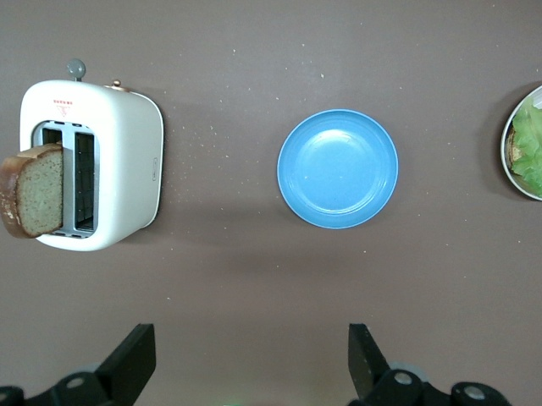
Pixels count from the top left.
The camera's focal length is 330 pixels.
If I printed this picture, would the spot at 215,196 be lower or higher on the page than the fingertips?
Higher.
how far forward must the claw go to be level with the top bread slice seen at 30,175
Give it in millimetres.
211 mm.
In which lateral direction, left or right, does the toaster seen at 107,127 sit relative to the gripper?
Left.
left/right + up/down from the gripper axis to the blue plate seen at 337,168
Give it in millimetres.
Right by 118 mm, up by 92 mm.
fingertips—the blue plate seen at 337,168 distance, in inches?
16.9 in.
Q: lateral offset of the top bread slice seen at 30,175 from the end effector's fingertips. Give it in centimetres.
Left by 26.5 cm.
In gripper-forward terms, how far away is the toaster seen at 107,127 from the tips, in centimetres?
25.5 cm.
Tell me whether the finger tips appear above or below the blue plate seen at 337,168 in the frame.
Below.
